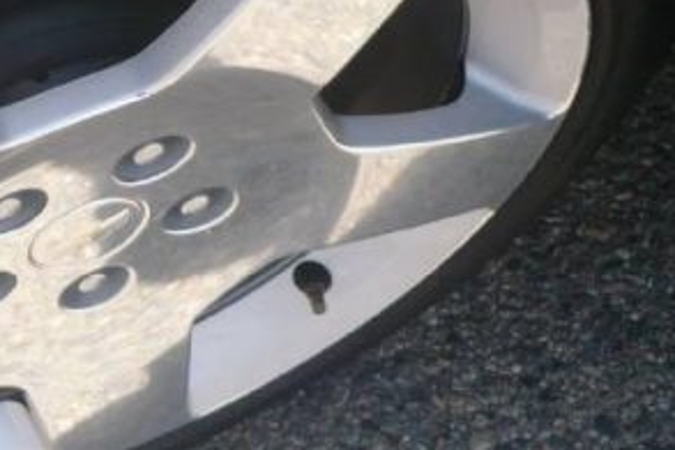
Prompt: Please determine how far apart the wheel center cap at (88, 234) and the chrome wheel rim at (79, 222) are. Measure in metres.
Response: Approx. 0.013 metres.

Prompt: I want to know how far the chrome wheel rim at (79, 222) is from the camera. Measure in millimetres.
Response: Approx. 1350 millimetres.

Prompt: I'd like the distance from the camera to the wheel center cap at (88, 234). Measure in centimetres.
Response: Approx. 136.1 centimetres.

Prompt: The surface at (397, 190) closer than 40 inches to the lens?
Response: No.

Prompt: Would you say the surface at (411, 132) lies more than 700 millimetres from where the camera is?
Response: Yes.

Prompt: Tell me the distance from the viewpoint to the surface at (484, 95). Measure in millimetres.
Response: Approx. 1401 millimetres.

